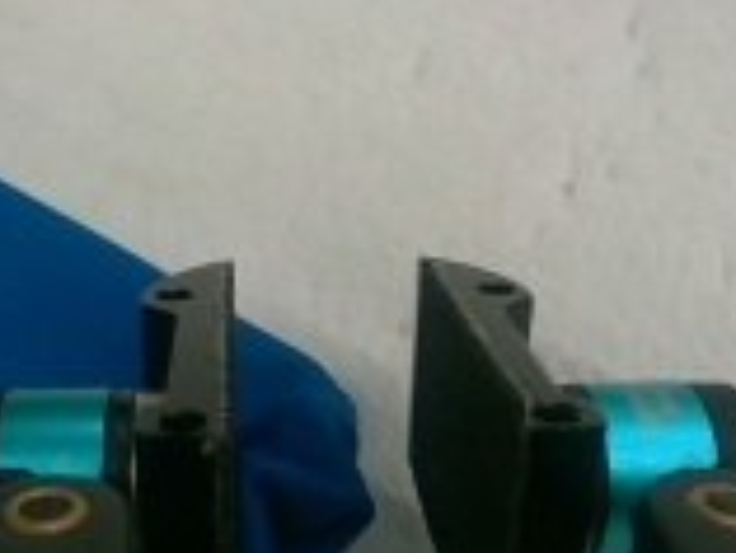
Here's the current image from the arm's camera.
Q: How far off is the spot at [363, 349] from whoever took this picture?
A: About 4.8 in
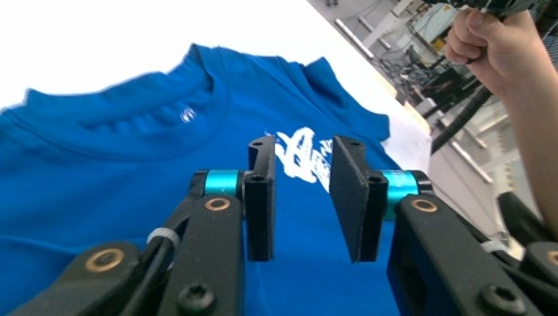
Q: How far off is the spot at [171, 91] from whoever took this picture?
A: About 7.7 in
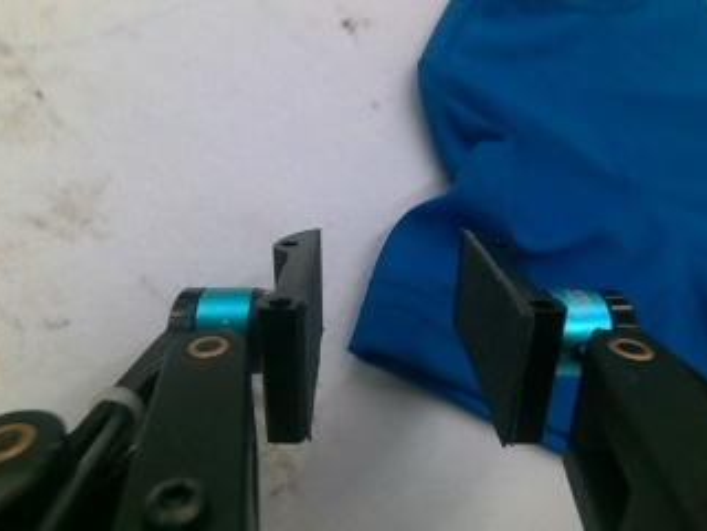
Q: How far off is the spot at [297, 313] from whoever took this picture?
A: About 3.0 in
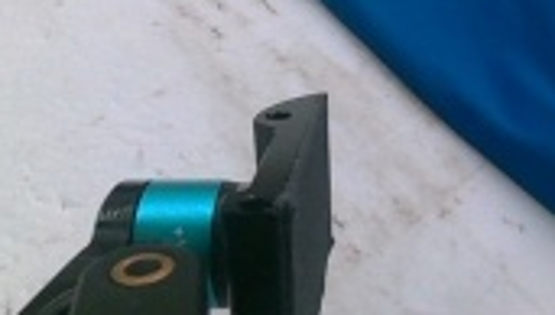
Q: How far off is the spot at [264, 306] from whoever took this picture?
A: About 3.3 in
